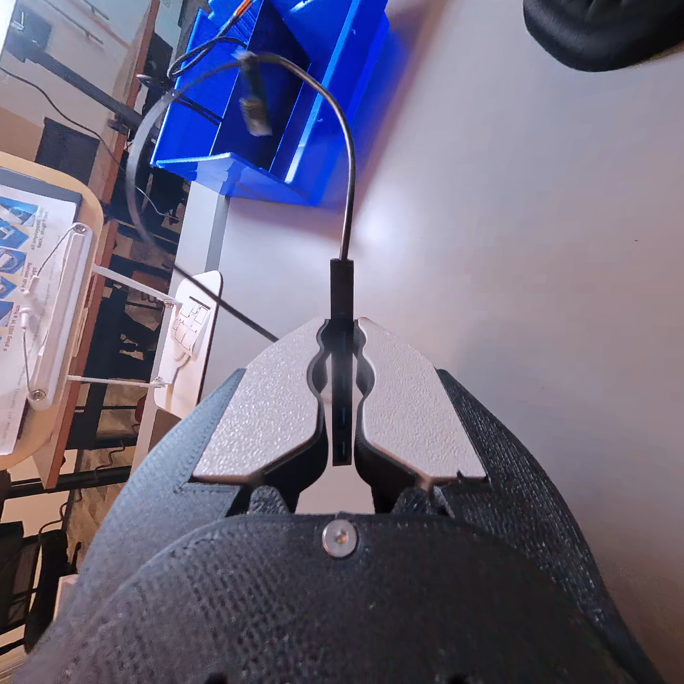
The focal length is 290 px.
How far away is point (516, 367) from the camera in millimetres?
168

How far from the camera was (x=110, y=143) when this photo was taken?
1.53 m

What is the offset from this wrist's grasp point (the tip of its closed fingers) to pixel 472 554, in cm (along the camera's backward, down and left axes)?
(9.6, 4.5, -2.2)

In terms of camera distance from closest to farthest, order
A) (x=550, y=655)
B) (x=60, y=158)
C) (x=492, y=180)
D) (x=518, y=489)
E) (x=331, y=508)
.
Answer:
(x=550, y=655) → (x=518, y=489) → (x=492, y=180) → (x=331, y=508) → (x=60, y=158)

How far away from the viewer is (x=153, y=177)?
1.86 meters

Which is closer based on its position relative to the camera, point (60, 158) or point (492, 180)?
point (492, 180)

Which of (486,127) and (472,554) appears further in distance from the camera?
(486,127)

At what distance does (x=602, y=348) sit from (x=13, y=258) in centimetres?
51.9

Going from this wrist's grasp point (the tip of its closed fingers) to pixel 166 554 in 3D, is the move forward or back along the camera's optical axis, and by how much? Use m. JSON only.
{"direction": "back", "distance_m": 0.097}

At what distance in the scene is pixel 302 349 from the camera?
104 millimetres

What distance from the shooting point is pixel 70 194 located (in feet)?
1.12

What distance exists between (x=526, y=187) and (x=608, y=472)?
16.7 cm

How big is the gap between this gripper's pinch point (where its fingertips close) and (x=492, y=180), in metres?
0.15

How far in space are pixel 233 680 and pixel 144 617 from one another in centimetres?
1.6

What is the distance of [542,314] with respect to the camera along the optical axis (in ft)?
0.54

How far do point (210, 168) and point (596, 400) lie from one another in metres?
0.38

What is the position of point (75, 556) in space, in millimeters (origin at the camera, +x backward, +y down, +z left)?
(-1883, 1406, 1750)

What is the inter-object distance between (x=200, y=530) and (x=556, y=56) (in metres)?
0.30

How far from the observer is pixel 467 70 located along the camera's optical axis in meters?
0.23

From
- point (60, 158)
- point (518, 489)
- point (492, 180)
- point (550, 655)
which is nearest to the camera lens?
point (550, 655)

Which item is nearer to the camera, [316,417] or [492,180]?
[316,417]

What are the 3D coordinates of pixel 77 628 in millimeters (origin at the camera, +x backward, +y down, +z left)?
(-43, 43, 39)

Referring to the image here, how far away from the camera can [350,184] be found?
0.495 ft

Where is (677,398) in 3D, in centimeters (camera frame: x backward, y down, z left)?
(-12.6, 2.5, -14.8)

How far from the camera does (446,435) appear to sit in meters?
0.07

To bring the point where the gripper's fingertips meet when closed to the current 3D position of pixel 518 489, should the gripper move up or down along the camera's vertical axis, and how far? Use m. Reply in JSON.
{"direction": "down", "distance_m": 0.041}

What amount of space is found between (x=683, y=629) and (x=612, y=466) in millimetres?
60
